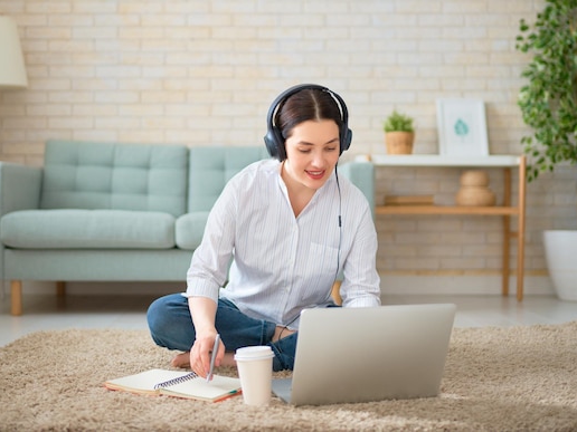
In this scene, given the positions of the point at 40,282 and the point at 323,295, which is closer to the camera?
the point at 323,295

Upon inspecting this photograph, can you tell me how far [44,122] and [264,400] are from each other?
304 centimetres

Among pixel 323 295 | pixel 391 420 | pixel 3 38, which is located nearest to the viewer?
pixel 391 420

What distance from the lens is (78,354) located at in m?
2.22

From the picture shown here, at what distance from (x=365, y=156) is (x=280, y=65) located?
2.58ft

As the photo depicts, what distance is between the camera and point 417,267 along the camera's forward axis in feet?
13.8

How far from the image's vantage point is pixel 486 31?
420 cm

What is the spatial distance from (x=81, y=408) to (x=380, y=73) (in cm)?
309

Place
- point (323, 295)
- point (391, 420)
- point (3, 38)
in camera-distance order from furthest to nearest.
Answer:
point (3, 38)
point (323, 295)
point (391, 420)

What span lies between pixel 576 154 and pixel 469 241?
77 cm

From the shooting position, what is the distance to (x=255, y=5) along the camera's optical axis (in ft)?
13.5

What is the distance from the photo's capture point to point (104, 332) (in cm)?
267

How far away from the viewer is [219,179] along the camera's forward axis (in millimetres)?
3818

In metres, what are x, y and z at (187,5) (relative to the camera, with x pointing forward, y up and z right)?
(4.09, 1.22, -0.58)

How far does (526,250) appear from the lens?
13.9 feet

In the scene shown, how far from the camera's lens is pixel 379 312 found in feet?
4.73

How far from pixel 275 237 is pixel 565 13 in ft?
9.45

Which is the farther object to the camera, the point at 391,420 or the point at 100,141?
the point at 100,141

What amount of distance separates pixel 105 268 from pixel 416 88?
2091 mm

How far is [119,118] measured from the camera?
410cm

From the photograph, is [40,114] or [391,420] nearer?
[391,420]

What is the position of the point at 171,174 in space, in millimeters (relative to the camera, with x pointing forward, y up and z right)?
(3828, 223, -631)

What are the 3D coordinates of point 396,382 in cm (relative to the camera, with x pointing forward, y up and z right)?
(157, -37, 24)
